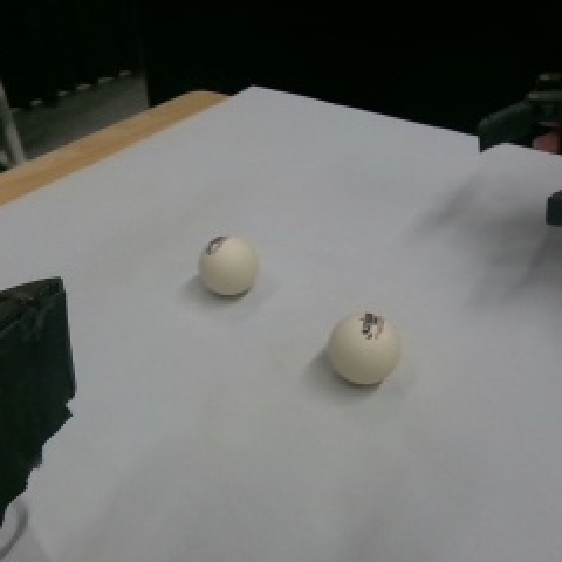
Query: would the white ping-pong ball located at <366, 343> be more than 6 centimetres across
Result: No.
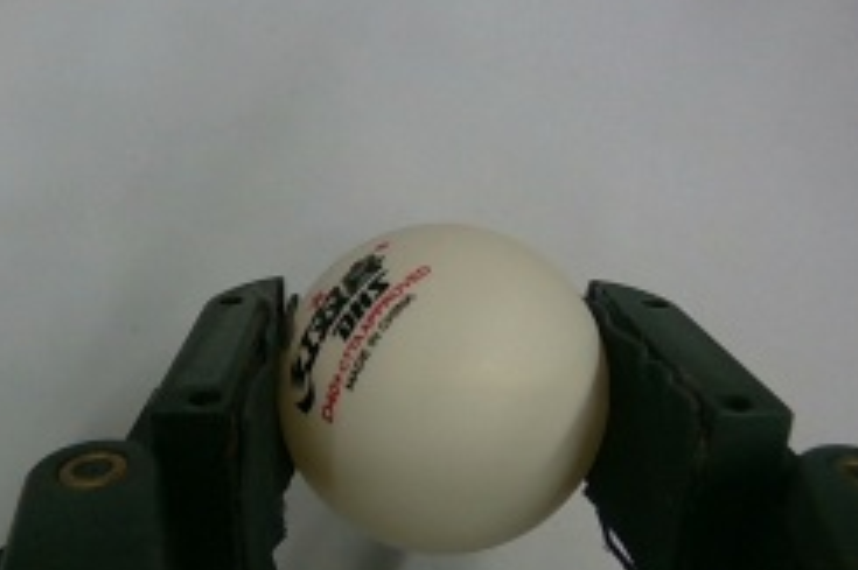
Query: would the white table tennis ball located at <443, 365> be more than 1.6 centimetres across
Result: Yes.
